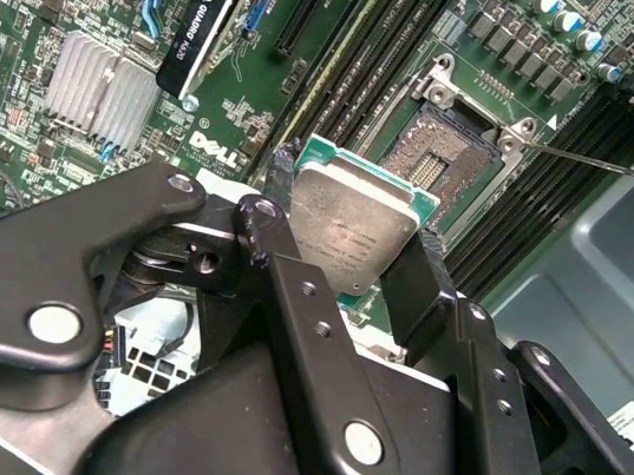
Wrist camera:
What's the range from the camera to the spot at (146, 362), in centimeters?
31.0 centimeters
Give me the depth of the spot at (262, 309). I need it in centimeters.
8.8 centimeters
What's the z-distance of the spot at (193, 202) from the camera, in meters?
0.100 meters
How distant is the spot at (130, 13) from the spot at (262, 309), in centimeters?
18.2 centimeters
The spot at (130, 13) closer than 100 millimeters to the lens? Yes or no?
No
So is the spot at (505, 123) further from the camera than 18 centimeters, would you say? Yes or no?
Yes
